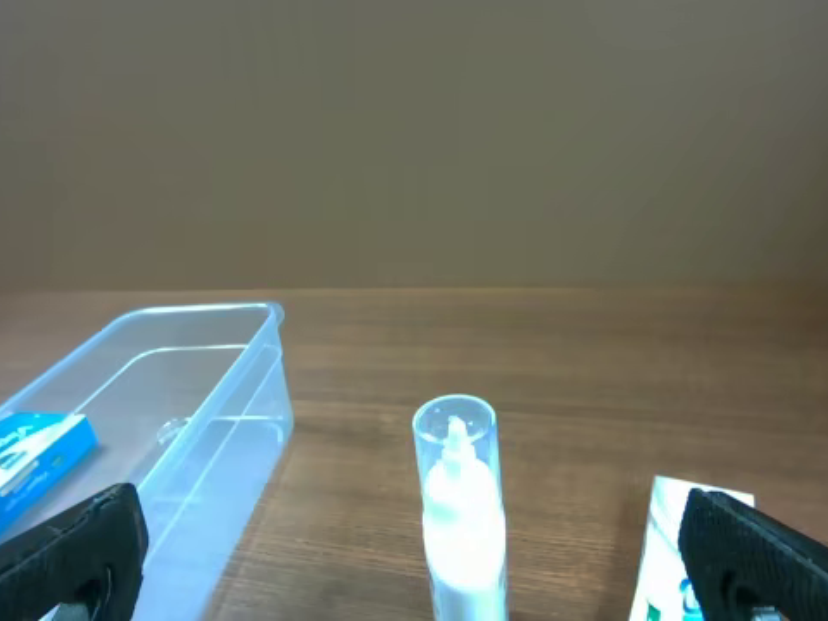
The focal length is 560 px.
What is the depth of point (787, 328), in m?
0.476
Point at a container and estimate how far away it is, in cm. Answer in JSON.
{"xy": [175, 382], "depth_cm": 42.9}
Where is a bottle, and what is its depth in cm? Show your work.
Position in the image: (454, 420)
Opposite edges: (422, 512), (503, 505)
Apparent span = √((503 - 422)² + (512 - 505)²) = 81 px
Actual span ≈ 2.9 cm
Distance = focal length · actual span / apparent span = 560 · 2.9 / 81 = 20.0 cm
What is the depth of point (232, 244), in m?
0.674
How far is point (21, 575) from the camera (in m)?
0.065
